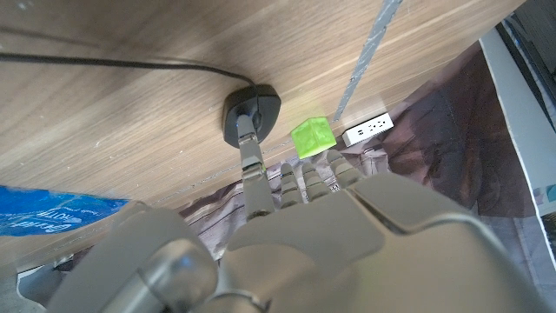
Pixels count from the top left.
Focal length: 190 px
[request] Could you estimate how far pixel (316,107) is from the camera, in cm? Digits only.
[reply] 29.8
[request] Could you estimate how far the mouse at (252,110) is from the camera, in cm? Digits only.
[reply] 17.5
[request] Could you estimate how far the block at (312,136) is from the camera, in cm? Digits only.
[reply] 34.1
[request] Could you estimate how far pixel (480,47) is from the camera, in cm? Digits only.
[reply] 52.1
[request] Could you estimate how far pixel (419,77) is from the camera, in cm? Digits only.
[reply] 37.3
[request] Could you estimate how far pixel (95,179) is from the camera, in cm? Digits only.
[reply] 22.9
